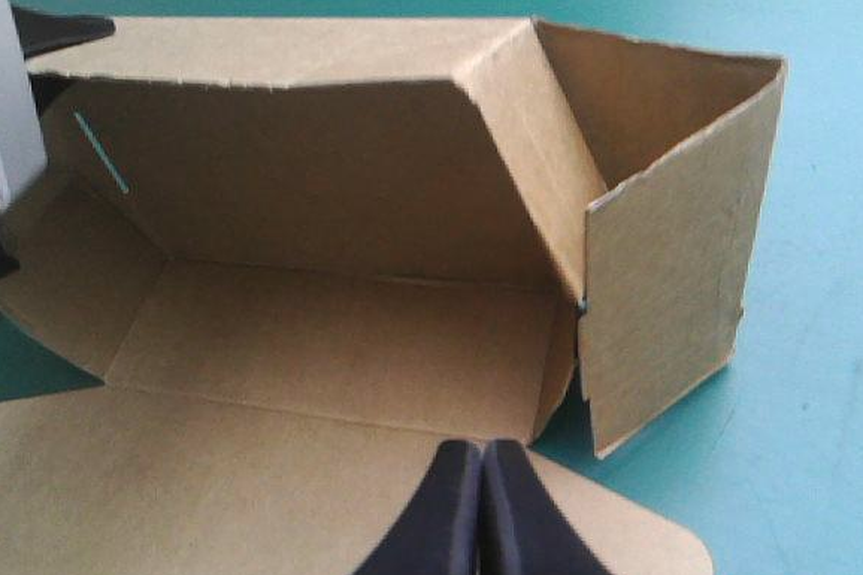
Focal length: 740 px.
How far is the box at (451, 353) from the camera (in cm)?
41.5
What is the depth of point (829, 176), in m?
0.457
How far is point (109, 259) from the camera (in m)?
0.451
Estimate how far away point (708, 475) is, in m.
0.366
